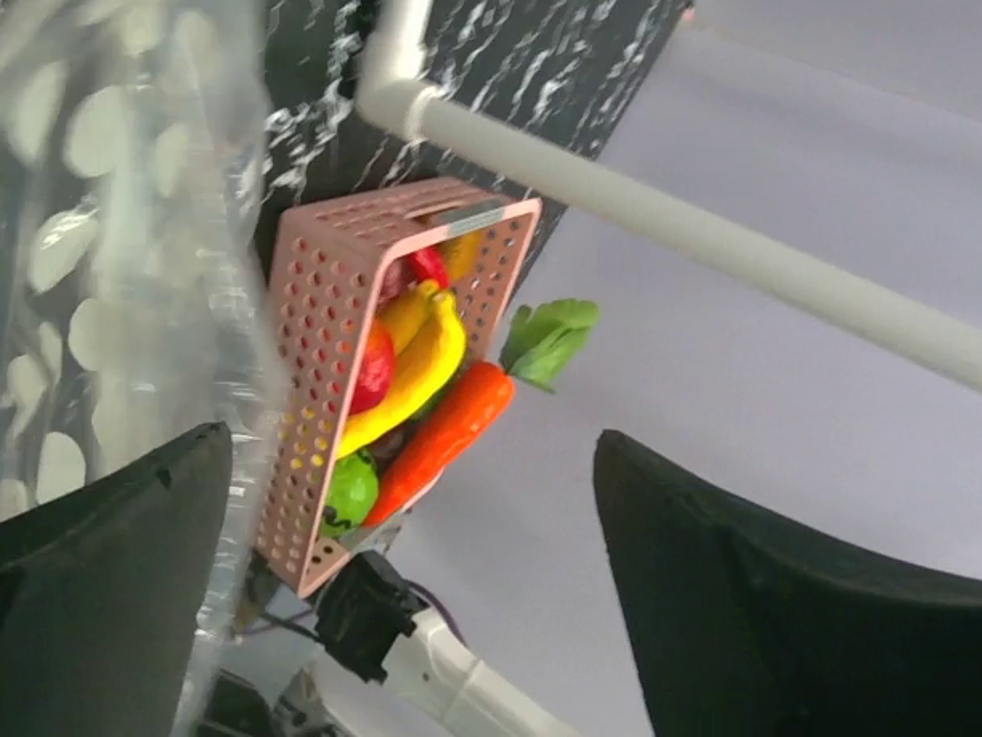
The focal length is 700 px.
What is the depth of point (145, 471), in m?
0.112
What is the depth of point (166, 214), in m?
0.339
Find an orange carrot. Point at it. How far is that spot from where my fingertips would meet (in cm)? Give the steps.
Where the fingertips would meet: at (408, 441), depth ≈ 14.9 cm
Orange carrot: at (475, 399), depth ≈ 57.2 cm
Ahead = object depth - fingertip depth = 57.2 - 14.9 = 42.3 cm
Right of the fingertips ≈ 4.9 cm
Down from the fingertips ≈ 1.5 cm
Distance = √(ahead² + right² + down²) = √(42.3² + 4.9² + 1.5²) = 42.6 cm
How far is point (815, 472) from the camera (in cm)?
78.4
